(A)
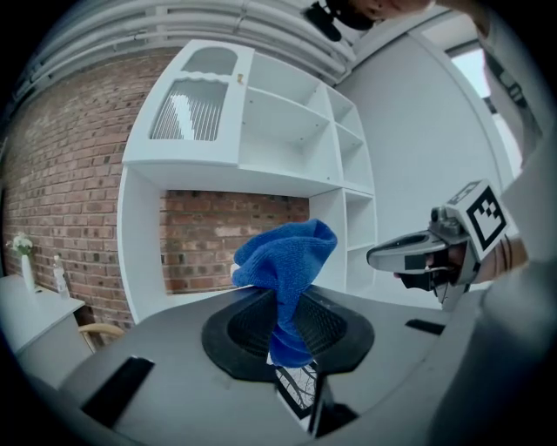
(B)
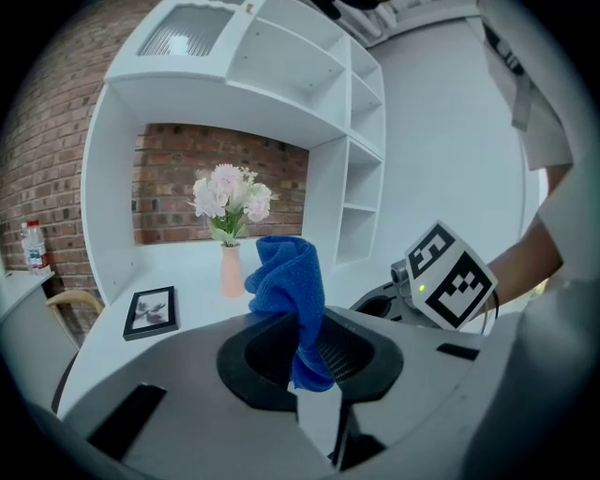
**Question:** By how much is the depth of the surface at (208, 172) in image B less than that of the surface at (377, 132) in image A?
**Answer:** 33.6 cm.

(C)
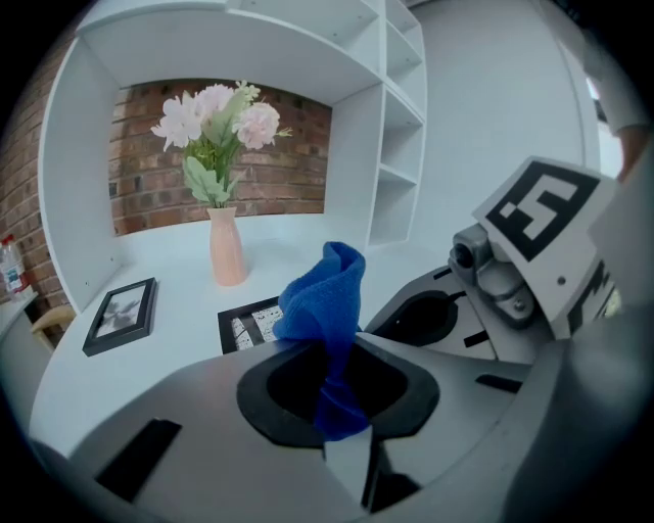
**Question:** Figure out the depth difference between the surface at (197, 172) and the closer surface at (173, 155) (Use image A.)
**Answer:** 7.9 cm.

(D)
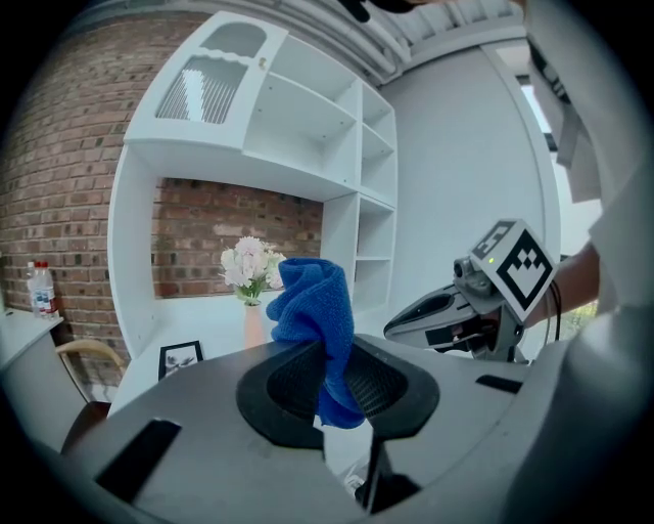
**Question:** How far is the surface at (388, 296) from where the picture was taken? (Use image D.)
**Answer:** 75.3 cm.

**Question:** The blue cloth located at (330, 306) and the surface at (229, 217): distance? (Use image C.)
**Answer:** 21.9 cm.

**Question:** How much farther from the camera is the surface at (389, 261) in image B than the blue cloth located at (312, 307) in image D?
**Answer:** 57.7 cm.

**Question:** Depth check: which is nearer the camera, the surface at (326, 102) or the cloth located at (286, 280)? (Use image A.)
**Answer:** The cloth located at (286, 280).

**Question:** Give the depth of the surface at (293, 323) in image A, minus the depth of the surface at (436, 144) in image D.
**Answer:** -66.8 cm.

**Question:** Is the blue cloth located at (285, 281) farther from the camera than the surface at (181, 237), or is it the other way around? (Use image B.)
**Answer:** The surface at (181, 237).

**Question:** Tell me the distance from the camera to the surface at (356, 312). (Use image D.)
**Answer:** 66.3 cm.

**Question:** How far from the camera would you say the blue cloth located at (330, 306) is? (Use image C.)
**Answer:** 8.4 cm.

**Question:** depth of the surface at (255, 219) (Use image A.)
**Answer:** 64.4 cm.

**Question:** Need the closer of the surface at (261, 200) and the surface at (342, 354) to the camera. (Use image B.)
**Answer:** The surface at (342, 354).

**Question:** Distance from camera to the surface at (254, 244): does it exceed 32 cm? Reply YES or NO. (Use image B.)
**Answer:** YES.

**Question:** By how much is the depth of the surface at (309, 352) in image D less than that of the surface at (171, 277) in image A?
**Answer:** 37.4 cm.

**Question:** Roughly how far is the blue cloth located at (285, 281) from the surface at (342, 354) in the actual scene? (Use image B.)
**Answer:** 6.1 cm.

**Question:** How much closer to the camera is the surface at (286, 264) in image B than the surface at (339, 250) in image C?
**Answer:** 2.7 cm.

